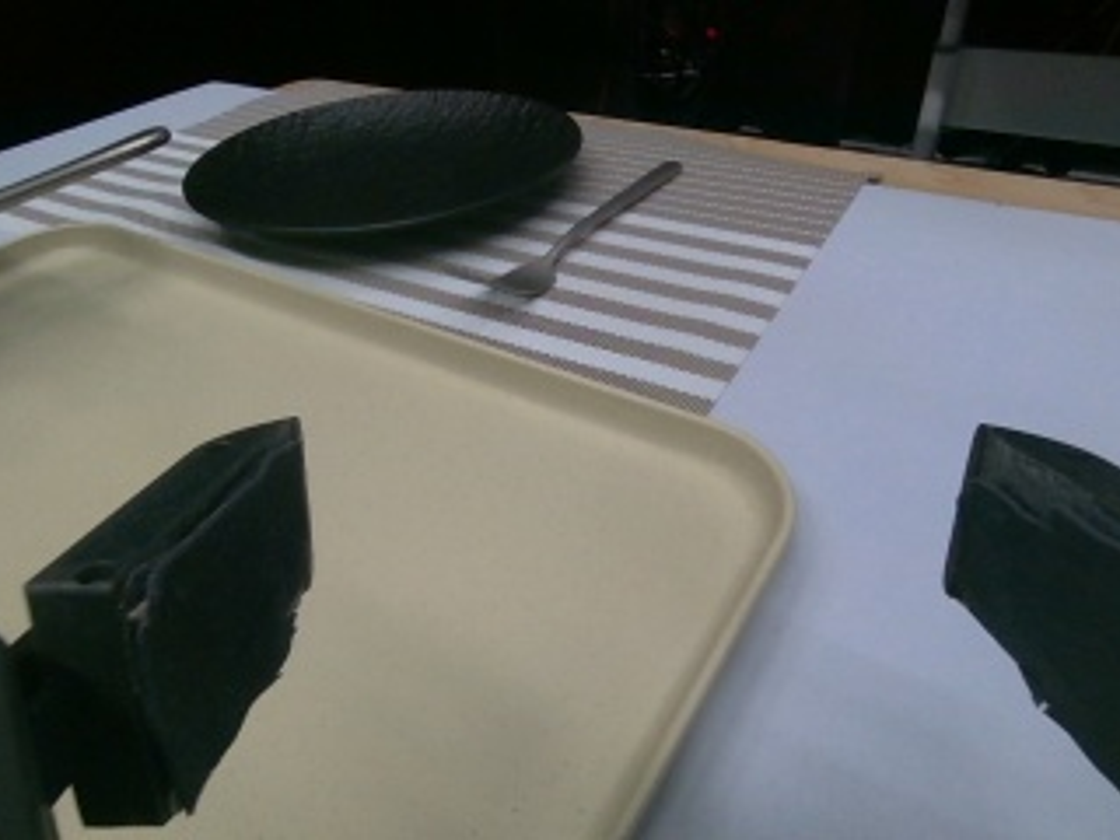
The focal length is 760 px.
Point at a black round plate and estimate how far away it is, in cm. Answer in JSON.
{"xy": [386, 162], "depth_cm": 42.7}
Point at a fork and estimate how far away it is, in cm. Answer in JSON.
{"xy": [530, 278], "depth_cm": 32.7}
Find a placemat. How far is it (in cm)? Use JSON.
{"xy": [680, 281], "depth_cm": 32.0}
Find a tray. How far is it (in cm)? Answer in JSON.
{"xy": [554, 519], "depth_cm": 21.4}
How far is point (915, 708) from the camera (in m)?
0.17
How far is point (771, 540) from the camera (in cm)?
19.0
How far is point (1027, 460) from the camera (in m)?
0.08
